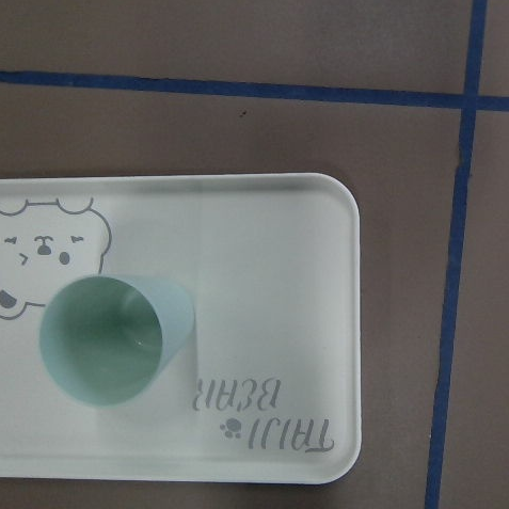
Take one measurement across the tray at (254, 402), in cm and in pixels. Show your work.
True span ≈ 22.2 cm
Edge pixels: (170, 177), (170, 479)
Apparent span = 479 − 177 = 302 px
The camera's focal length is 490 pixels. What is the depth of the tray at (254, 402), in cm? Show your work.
Depth = focal length × true span / apparent span = 490 × 22.2 / 302 = 36.0 cm
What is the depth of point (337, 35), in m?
0.346
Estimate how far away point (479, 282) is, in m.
0.349
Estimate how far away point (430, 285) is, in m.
0.351
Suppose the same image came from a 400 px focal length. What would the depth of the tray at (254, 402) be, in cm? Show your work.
Depth = focal length × true span / apparent span = 400 × 22.2 / 302 = 29.4 cm
